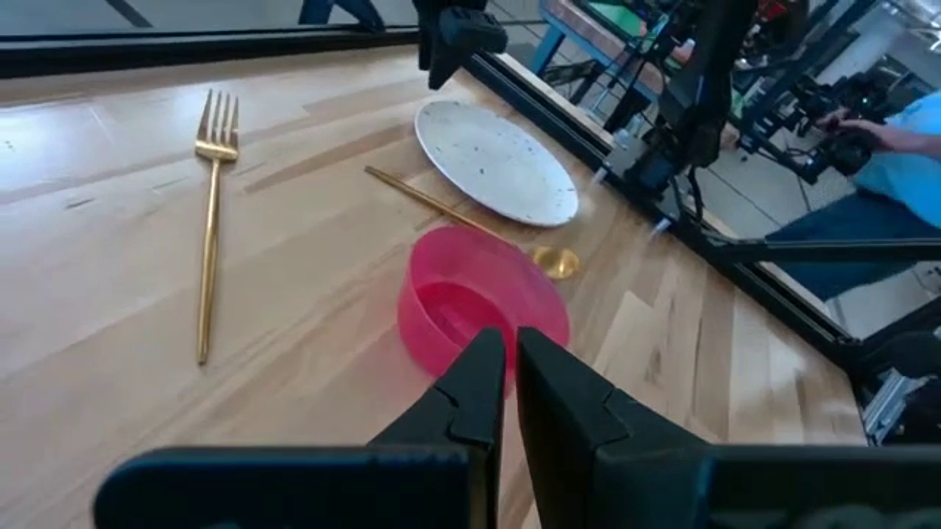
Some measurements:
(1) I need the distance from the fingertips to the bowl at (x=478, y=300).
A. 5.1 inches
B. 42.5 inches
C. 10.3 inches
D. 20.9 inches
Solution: C
